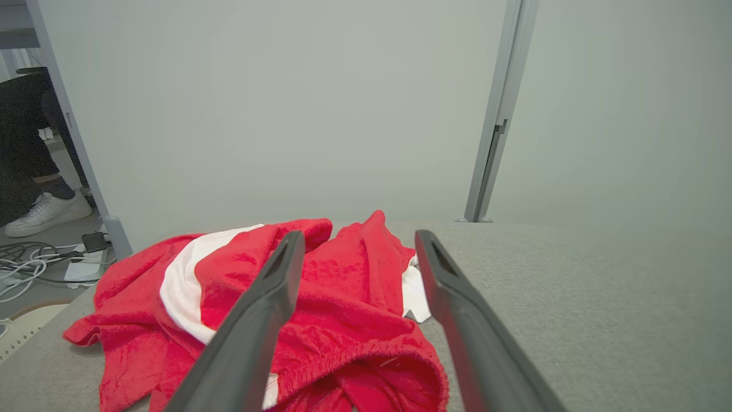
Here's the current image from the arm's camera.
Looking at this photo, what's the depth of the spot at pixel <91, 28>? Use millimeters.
543
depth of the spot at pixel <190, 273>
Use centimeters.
23.9
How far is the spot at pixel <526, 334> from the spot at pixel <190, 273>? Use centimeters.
29.7
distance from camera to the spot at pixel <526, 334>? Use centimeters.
24.3
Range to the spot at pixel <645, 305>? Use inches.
10.9
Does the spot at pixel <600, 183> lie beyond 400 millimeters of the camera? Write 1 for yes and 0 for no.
1
